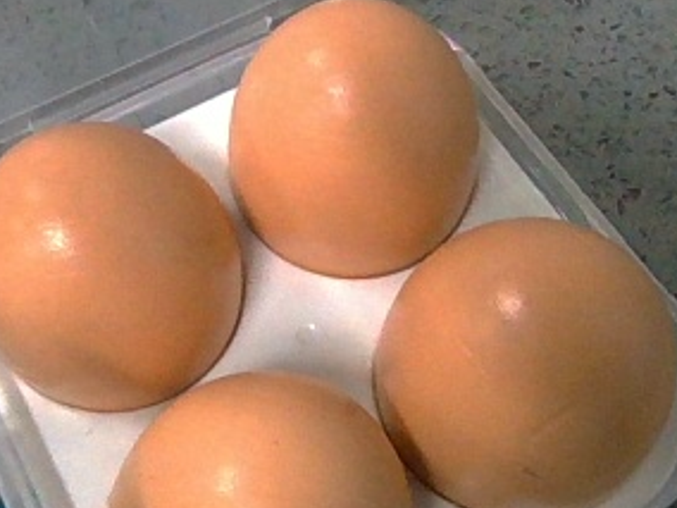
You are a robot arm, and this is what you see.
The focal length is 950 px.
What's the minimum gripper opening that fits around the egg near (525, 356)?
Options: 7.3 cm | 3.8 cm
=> 3.8 cm
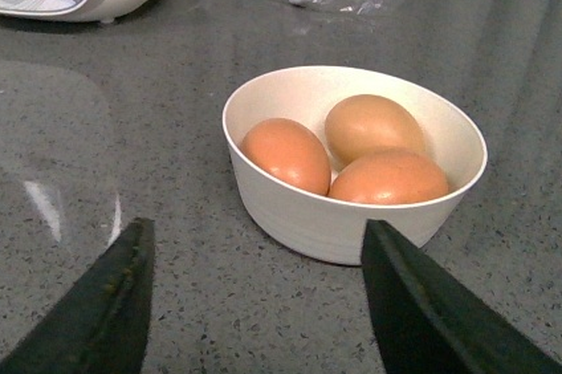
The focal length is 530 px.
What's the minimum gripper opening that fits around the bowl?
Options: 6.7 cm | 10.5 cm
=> 10.5 cm
